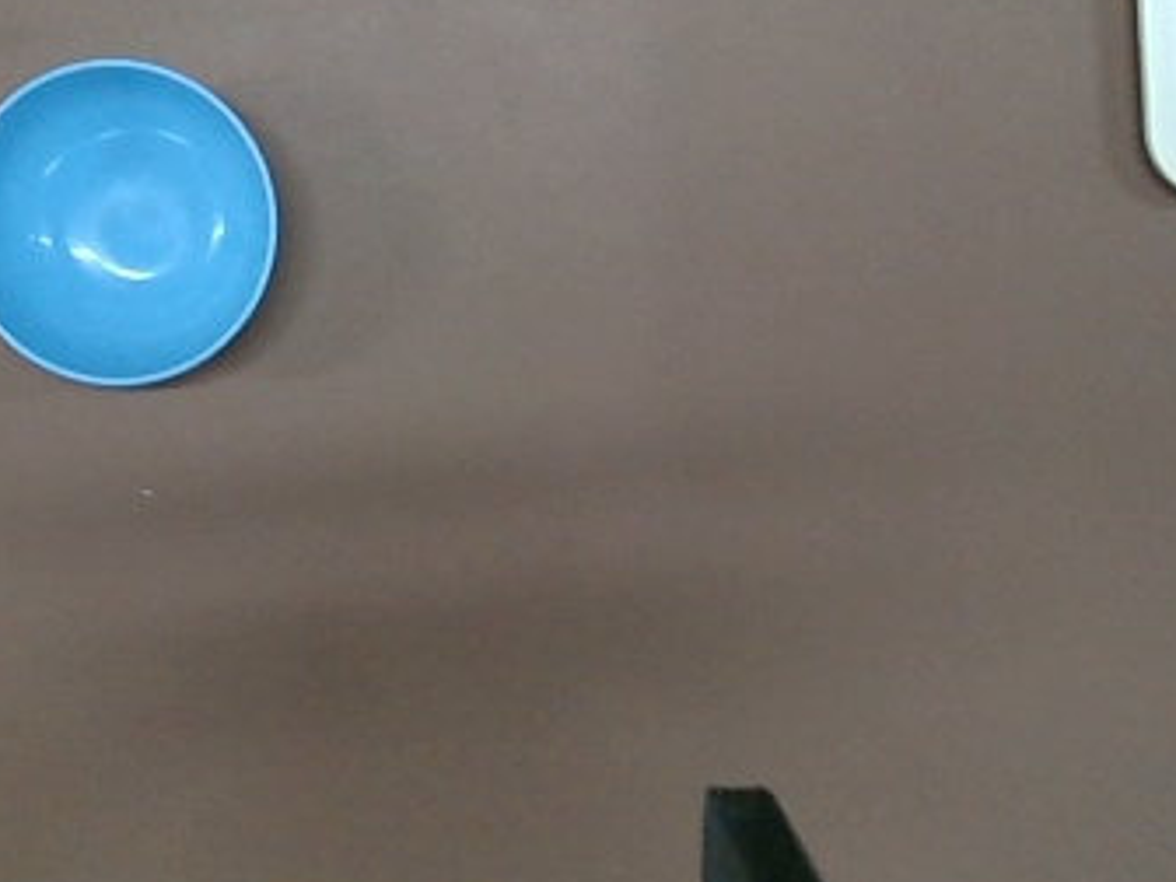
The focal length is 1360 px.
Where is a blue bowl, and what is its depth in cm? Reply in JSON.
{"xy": [113, 201], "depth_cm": 59.9}
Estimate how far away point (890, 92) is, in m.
0.59
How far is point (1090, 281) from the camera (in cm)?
59.8
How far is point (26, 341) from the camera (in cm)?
58.3
